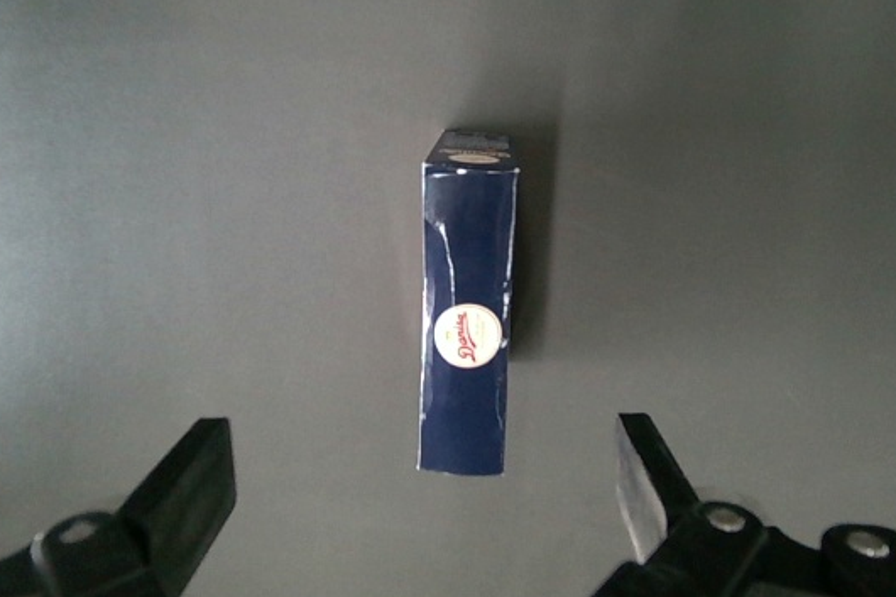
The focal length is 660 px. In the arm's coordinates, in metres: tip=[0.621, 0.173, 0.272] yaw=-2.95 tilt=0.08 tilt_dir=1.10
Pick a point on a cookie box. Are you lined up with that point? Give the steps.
Cookie box: at (465, 317)
Where the gripper would land: (449, 265)
Error right in the image ≈ 0.007 m
Error up in the image ≈ -0.024 m
Image right, in the arm's axes = (cos(yaw), sin(yaw)) = (cos(-2.95), sin(-2.95)) = (-0.982, -0.190)
Image up, in the arm's axes = (-sin(yaw), cos(yaw)) = (0.190, -0.982)
Move = error right · image right + error up · image up = 0.007 · (-0.982, -0.190) + (-0.024) · (0.190, -0.982) = (-0.011, 0.022) m
Target = tip + move = (0.621, 0.173) + (-0.011, 0.022) = (0.610, 0.195) m
Distance to move = √((-0.011)² + 0.022²) = 0.025 m
Lined up (within 0.02 m)? 0.025 ≥ 0.02, so no
